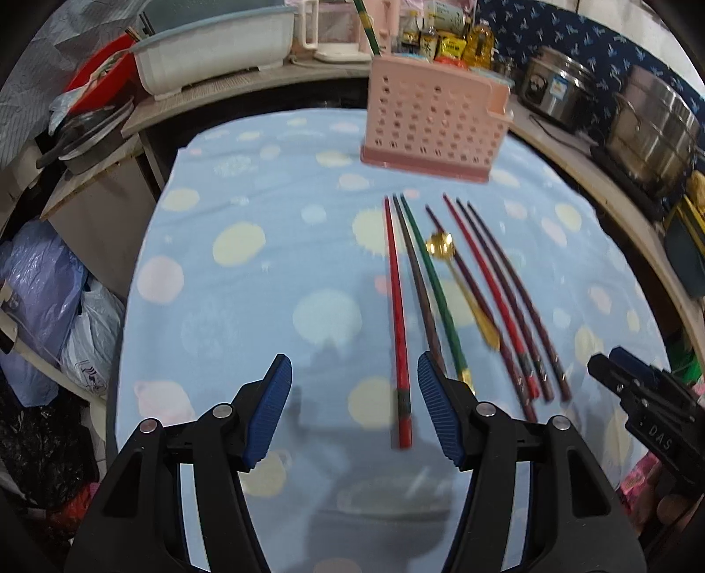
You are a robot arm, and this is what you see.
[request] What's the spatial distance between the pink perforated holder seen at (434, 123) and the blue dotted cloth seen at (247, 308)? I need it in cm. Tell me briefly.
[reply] roughly 28.5 cm
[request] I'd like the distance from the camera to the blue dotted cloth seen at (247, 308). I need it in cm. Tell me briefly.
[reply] Depth: 19.8 cm.
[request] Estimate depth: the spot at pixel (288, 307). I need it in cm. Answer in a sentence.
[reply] That's 20.2 cm.
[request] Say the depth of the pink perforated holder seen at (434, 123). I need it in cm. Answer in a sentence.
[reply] The pink perforated holder seen at (434, 123) sits about 27.0 cm away.
